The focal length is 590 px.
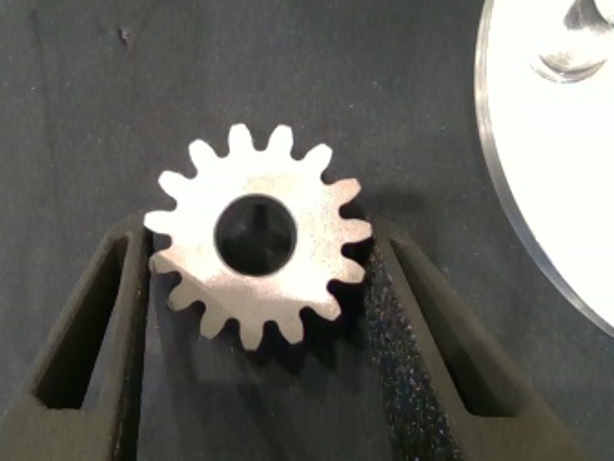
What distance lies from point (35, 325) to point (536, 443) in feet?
0.34

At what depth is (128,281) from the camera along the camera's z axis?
0.313 feet

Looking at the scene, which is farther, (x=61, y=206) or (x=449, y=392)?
(x=61, y=206)

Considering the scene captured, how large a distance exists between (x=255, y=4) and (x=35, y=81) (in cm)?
5.4

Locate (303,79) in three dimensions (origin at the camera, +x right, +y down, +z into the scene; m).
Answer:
(-0.001, -0.034, 0.136)

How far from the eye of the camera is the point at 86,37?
5.21 inches

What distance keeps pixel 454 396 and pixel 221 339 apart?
0.06 meters

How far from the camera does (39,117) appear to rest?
0.13 meters

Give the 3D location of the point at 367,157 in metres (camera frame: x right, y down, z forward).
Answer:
(0.013, -0.016, 0.137)

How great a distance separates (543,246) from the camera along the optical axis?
0.13 meters

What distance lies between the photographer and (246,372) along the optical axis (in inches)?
5.25

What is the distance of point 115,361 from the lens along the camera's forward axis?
0.08 meters

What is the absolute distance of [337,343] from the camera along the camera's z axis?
135 mm

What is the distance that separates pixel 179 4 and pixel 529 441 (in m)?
0.11

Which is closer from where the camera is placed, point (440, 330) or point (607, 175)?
point (440, 330)

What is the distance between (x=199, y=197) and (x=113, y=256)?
0.02 metres

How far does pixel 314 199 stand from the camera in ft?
0.39

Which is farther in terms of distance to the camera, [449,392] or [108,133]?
[108,133]

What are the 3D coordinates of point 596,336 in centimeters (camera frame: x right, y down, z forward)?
(6.2, 2.3, 14.1)

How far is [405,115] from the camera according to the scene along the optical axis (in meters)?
0.14

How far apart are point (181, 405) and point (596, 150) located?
104mm
